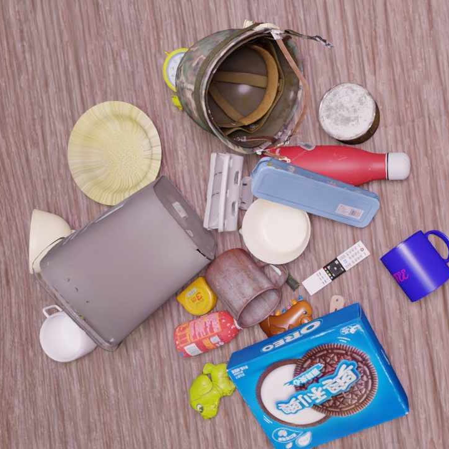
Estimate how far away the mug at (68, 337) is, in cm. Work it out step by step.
Opposite edges: (42, 309), (87, 354)
True size across the view ≈ 11.8 cm
Apparent size = √((87 − 42)² + (354 − 309)²) = 64 px
Focal length ≈ 570 px
Distance from the camera = focal length × true size / apparent size = 570 × 11.8 / 64 = 105.1 cm
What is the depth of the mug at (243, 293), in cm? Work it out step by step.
Opposite edges: (219, 254), (266, 317)
True size across the view ≈ 13.1 cm
Apparent size = √((266 − 219)² + (317 − 254)²) = 79 px
Distance from the camera = focal length × true size / apparent size = 570 × 13.1 / 79 = 94.5 cm
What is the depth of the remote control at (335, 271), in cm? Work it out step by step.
Opposite edges: (306, 289), (365, 246)
True size across the view ≈ 12.4 cm
Apparent size = √((365 − 306)² + (289 − 246)²) = 73 px
Distance from the camera = focal length × true size / apparent size = 570 × 12.4 / 73 = 96.8 cm
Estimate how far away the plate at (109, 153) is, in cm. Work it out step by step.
Opposite edges: (113, 100), (113, 205)
True size across the view ≈ 19.0 cm
Apparent size = 205 − 100 = 105 px
Distance from the camera = focal length × true size / apparent size = 570 × 19.0 / 105 = 103.1 cm
